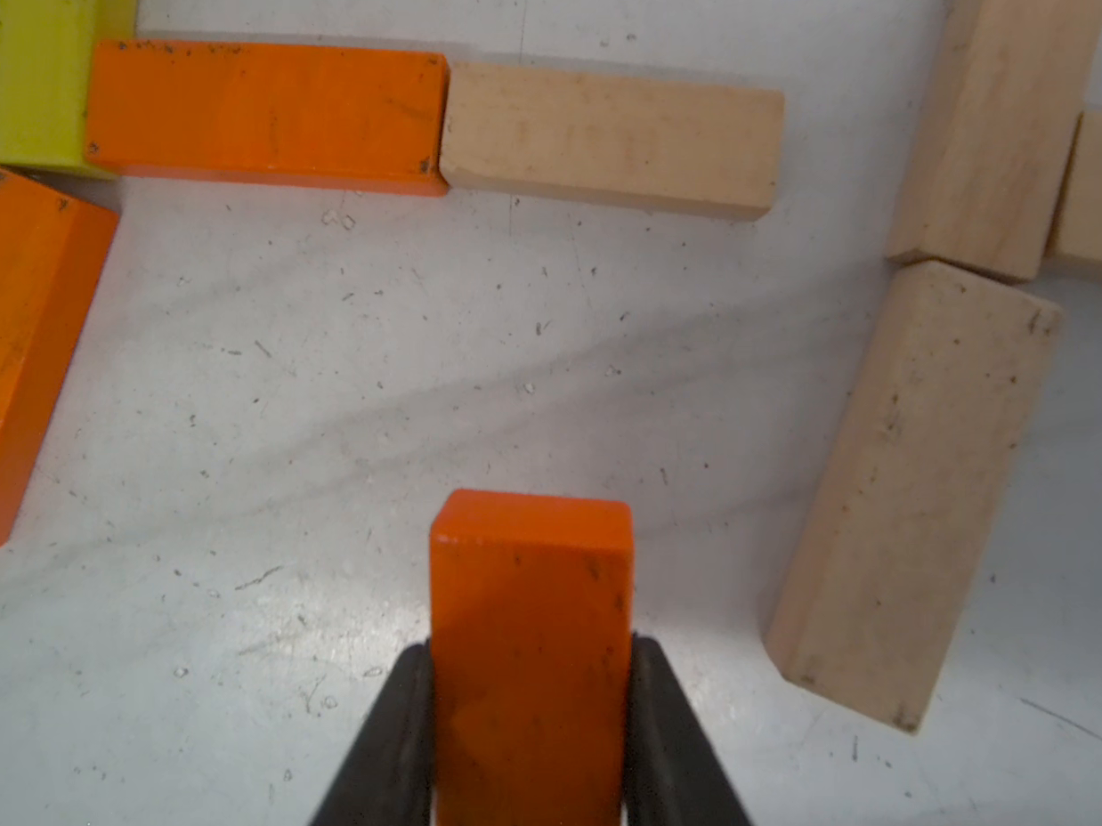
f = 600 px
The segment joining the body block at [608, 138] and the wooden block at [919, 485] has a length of 9.6 centimeters.
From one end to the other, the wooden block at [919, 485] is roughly 8.8 centimeters.
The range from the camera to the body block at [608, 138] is 13.6 centimeters.
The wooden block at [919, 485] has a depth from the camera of 12.5 centimeters.
